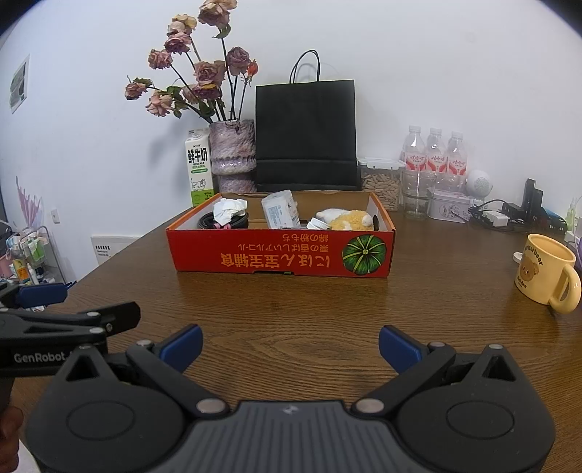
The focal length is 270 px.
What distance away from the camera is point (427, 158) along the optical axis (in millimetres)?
606

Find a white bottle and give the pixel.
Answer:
[281,214]

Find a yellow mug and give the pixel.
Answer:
[546, 273]

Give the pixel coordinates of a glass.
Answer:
[417, 195]

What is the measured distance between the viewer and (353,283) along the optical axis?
356 millimetres

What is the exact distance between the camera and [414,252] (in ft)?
1.429

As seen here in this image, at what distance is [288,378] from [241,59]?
627 mm

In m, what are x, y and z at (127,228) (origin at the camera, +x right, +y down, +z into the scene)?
(-0.721, -0.151, 1.025)

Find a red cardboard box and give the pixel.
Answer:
[280,255]

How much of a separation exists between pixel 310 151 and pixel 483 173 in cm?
48.1

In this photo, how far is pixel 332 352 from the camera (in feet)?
0.824

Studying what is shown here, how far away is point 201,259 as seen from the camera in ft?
1.276

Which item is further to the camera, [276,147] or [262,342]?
[276,147]

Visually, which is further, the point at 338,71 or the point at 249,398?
the point at 338,71

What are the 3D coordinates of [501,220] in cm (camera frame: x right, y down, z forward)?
(54.5, -11.0, 54.0)

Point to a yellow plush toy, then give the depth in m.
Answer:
(351, 219), 0.425 m

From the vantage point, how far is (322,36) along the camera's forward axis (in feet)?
1.801

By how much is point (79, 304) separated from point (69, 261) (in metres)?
1.417

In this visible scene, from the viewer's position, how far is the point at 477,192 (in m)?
0.588

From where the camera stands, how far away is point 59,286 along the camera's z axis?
18.0 centimetres

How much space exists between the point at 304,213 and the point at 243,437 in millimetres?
540

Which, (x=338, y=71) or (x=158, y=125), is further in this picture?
(x=158, y=125)
